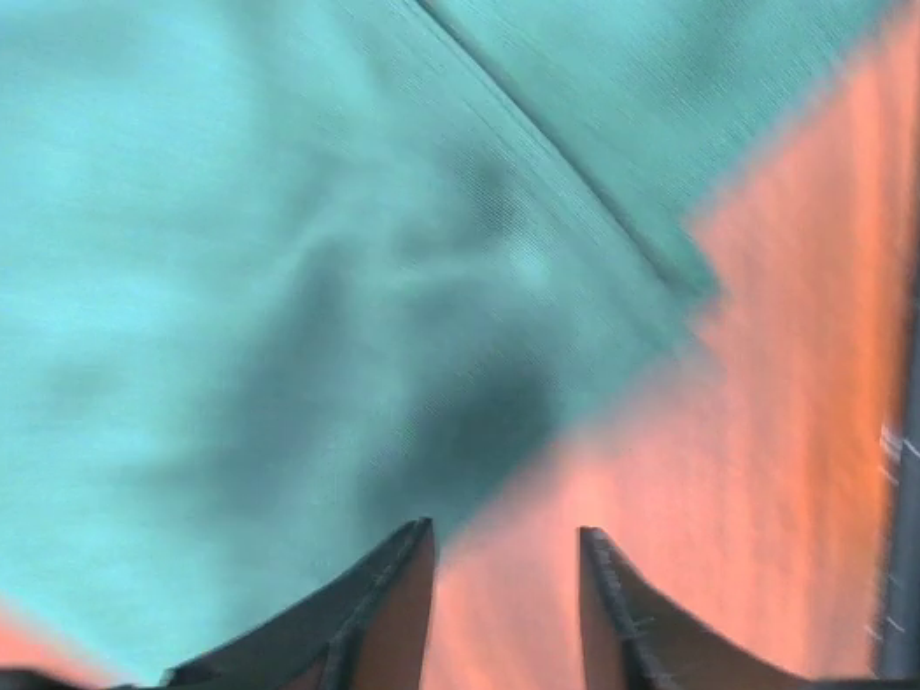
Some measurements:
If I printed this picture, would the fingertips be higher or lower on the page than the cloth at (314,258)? Lower.
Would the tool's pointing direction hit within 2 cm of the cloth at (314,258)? No.
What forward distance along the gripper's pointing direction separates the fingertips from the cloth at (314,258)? About 48 mm.
